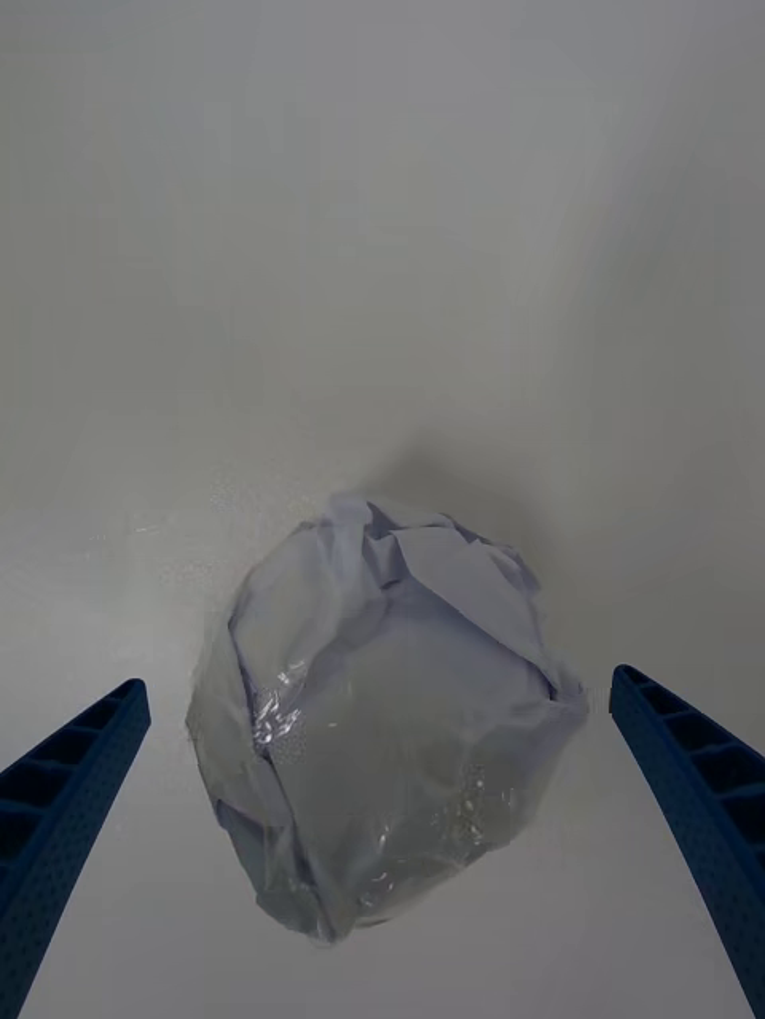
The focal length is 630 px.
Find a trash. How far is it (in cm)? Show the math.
Pixel: (391, 717)
Opposite edges: (277, 547), (470, 864)
Size in the image = √((470 − 277)² + (864 − 547)²) = 371 px
True size ≈ 6.7 cm
Distance = focal length × true size ÷ size in the image = 630 × 6.7 ÷ 371 = 11.4 cm
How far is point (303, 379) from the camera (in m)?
0.162
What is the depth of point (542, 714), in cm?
11.3
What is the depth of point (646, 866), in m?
0.166
